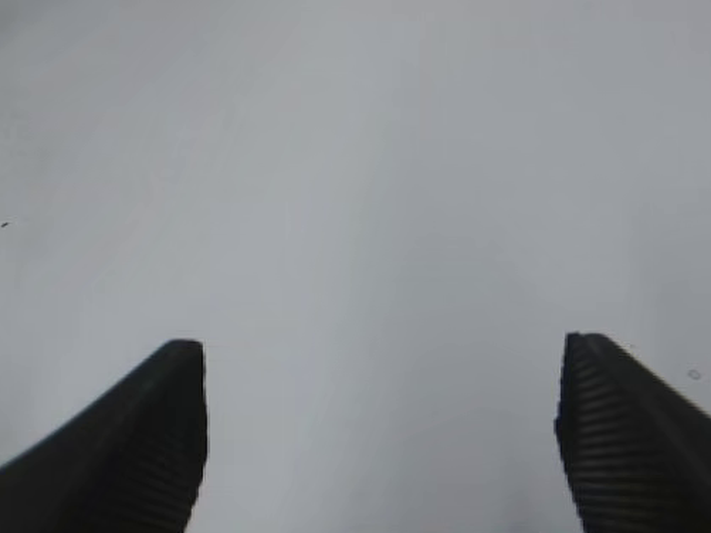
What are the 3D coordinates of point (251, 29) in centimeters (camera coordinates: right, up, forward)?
(-7.8, 17.9, 52.5)

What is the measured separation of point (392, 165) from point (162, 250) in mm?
152

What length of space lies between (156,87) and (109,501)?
444mm

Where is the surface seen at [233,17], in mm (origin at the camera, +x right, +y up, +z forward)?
(-92, 190, 532)

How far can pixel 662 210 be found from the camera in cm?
43.2

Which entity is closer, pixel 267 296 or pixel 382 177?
pixel 267 296

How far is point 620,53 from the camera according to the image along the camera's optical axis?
0.52m

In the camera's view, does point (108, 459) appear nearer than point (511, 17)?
Yes

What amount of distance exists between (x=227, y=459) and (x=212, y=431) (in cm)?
1.7

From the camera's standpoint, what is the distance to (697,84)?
497 millimetres

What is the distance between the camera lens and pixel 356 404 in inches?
14.16

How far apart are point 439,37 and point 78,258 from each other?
0.989ft

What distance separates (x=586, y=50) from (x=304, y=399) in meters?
0.34

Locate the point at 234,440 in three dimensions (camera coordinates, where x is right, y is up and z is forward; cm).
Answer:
(-5.9, -8.5, 34.9)

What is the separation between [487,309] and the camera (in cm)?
39.1

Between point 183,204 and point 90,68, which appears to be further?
point 90,68

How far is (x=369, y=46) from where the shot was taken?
51.7 cm

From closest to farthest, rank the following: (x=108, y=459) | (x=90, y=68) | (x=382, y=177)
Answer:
1. (x=108, y=459)
2. (x=382, y=177)
3. (x=90, y=68)

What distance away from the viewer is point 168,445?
10.3cm

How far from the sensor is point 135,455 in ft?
0.30

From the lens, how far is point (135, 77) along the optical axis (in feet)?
1.62

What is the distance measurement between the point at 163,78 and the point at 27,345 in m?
0.21

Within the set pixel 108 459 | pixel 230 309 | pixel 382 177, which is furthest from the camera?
pixel 382 177
